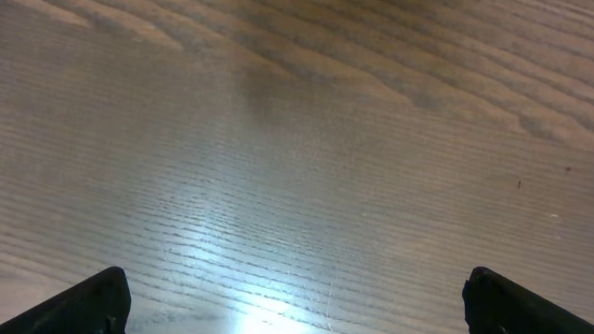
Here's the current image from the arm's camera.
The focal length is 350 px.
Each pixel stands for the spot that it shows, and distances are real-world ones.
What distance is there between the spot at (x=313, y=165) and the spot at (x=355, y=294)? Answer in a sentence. The distance of the spot at (x=313, y=165) from the spot at (x=355, y=294) is about 0.103 metres.
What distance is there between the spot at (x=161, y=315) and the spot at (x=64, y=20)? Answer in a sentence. The distance of the spot at (x=161, y=315) from the spot at (x=64, y=20) is about 0.215 metres.
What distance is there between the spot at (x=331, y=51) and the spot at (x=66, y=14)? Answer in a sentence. The distance of the spot at (x=331, y=51) from the spot at (x=66, y=14) is about 0.177 metres.
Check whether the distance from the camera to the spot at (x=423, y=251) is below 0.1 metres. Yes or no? no
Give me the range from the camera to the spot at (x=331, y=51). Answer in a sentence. The estimated depth of the spot at (x=331, y=51) from the camera is 0.236 metres.
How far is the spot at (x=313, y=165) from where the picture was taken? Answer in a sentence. The camera is separated from the spot at (x=313, y=165) by 0.246 metres.
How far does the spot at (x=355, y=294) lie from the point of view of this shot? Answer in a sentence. The distance from the camera to the spot at (x=355, y=294) is 0.261 metres.
